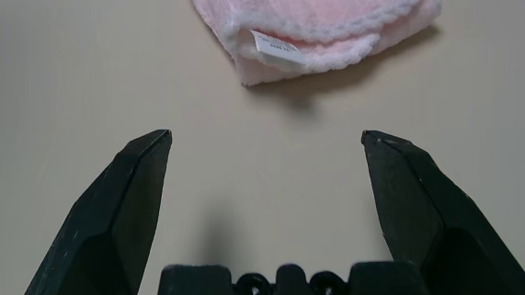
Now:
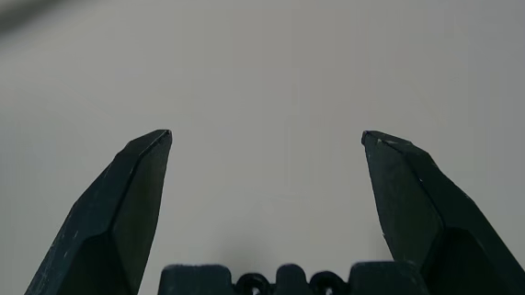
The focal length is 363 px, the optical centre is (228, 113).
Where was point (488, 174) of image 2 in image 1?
[452, 19]
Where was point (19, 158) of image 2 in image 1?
[45, 13]
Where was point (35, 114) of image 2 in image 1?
out of view
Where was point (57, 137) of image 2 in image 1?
out of view
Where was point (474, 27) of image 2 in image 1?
out of view
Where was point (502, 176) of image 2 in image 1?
[463, 21]
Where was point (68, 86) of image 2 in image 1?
out of view
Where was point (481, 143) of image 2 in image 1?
out of view
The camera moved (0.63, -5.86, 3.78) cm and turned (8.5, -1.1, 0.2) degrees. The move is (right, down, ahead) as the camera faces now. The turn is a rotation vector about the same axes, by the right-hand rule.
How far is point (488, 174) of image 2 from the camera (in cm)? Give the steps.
In image 1: (452, 19)
Lens distortion: small
Without the rotation = (452, 19) rotated by (-8.5, 1.1, -0.2) degrees = (455, 73)
Disparity in y = 73 - 174 = -101 px
Pixels from centre = 73 - 113 = -40 px
Depth = (focal length * move down - pixels from centre * move ahead) / disparity = (363 * (-5.86) - (-40) * 3.78) / (-101) = (-2127.18 - (-151.2)) / (-101) = -1975.98 / (-101) = 19.6 cm
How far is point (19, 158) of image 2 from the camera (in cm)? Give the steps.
In image 1: (45, 13)
Lens distortion: small
Without the rotation = (45, 13) rotated by (-8.5, 1.1, -0.2) degrees = (58, 70)
Disparity in y = 70 - 158 = -88 px
Pixels from centre = 70 - 113 = -43 px
Depth = (focal length * move down - pixels from centre * move ahead) / disparity = (363 * (-5.86) - (-43) * 3.78) / (-88) = (-2127.18 - (-162.54)) / (-88) = -1964.64 / (-88) = 22.3 cm
